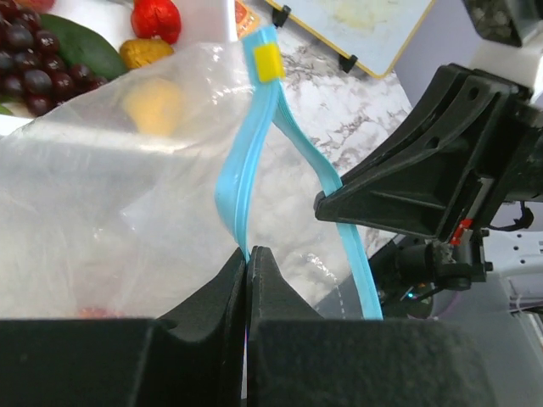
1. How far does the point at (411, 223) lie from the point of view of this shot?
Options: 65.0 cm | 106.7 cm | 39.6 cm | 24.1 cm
24.1 cm
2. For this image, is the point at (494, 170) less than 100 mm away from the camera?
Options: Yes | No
No
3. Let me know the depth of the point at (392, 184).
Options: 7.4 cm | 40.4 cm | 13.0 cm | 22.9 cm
22.9 cm
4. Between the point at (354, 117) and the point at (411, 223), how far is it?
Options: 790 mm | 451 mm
451 mm
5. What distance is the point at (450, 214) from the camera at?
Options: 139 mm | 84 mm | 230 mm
230 mm
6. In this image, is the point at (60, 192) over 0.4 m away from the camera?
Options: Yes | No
No
